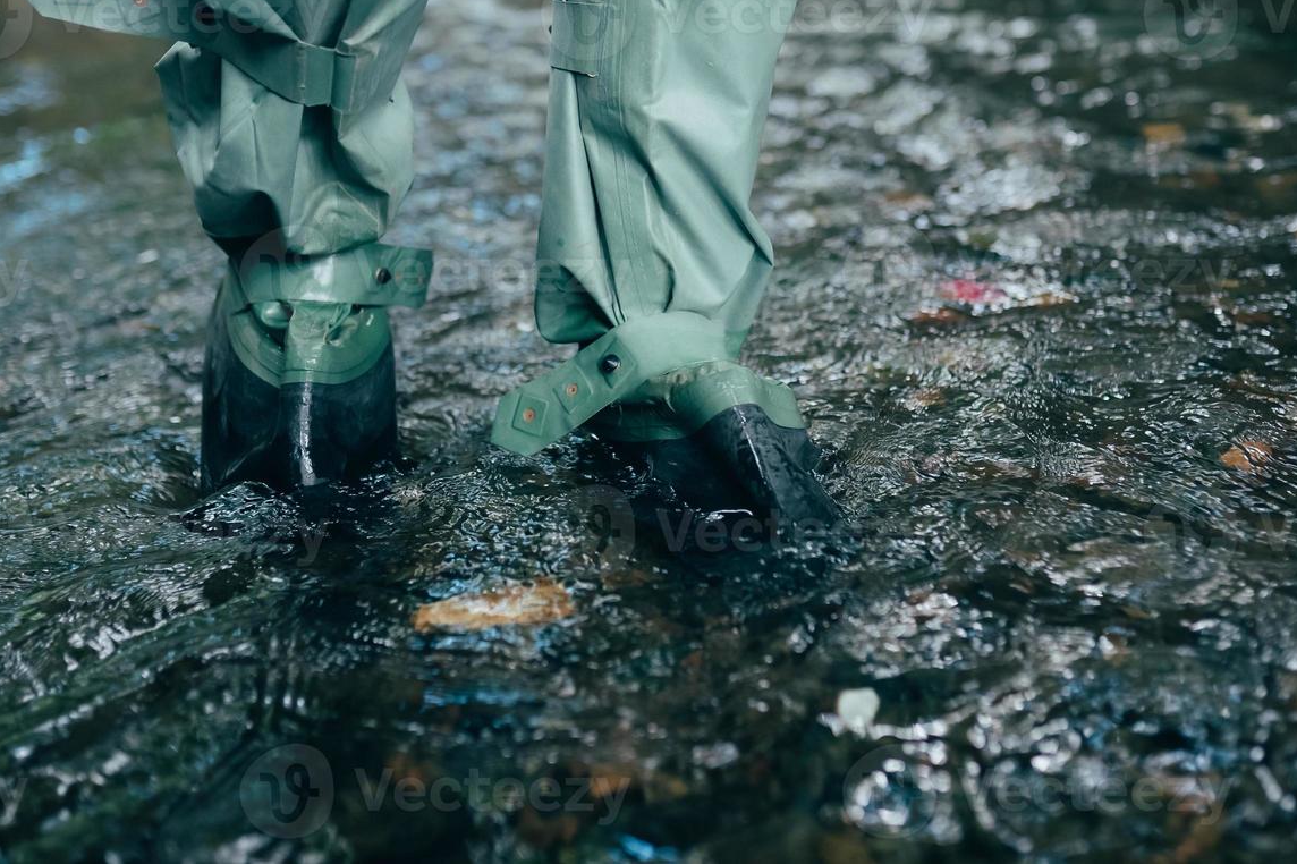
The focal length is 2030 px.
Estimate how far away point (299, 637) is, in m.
1.032
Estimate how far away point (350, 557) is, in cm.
111.0
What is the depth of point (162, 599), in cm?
106.9
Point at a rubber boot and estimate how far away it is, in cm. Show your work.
Pixel: (737, 480)
Edges: (598, 435), (837, 505)
Size in the image = √((837 − 598)² + (505 − 435)²) = 249 px
Physical size ≈ 13.6 cm
Distance from the camera = focal length × physical size ÷ size in the image = 2030 × 13.6 ÷ 249 = 110.9 cm
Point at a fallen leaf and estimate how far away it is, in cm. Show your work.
Pixel: (498, 608)
Edges: (410, 620), (570, 599)
Size in the image = √((570 − 410)² + (620 − 599)²) = 161 px
Physical size ≈ 8.4 cm
Distance from the camera = focal length × physical size ÷ size in the image = 2030 × 8.4 ÷ 161 = 105.9 cm
